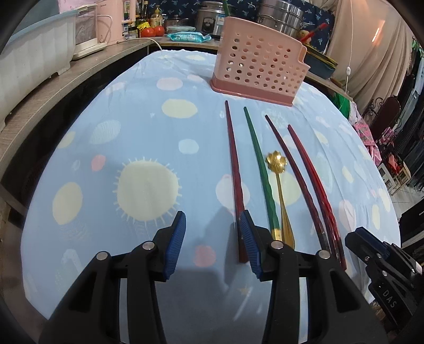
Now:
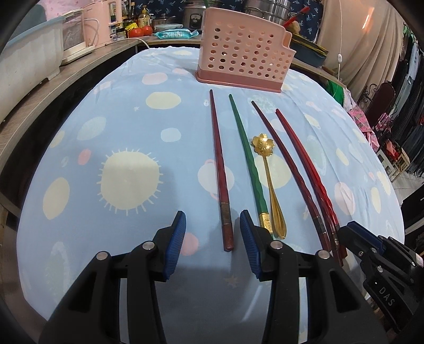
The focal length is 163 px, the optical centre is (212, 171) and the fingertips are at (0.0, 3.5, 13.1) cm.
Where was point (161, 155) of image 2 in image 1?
[178, 167]
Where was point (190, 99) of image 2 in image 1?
[206, 110]
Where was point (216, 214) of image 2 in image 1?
[232, 229]
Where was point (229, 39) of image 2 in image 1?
[247, 50]
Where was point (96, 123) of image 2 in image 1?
[109, 126]
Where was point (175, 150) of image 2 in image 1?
[192, 163]
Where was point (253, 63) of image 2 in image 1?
[268, 77]
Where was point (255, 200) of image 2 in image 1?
[269, 217]
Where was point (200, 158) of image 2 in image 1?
[217, 172]
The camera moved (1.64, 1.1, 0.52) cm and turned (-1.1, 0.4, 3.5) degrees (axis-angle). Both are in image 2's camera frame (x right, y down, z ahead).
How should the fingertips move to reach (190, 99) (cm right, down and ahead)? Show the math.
Match in image 1: (206, 110)
Lens distortion: too large to triangulate
Depth ≈ 22.5 cm
Right of the camera ≈ -3.2 cm
Down from the camera ≈ -10.7 cm
Offset = (right, down, depth) − fingertips = (-3.2, -10.7, 22.5) − (0.0, 3.5, 13.1) = (-3.2, -14.2, 9.4) cm
Would closing now pinch that exact spot? no
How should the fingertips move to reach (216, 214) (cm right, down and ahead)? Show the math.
Match in image 1: (232, 229)
Lens distortion: too large to triangulate
Depth ≈ 13.0 cm
Right of the camera ≈ 0.3 cm
Down from the camera ≈ 3.6 cm
Offset = (right, down, depth) − fingertips = (0.3, 3.6, 13.0) − (0.0, 3.5, 13.1) = (0.3, 0.1, -0.1) cm
Would closing now pinch that exact spot? yes
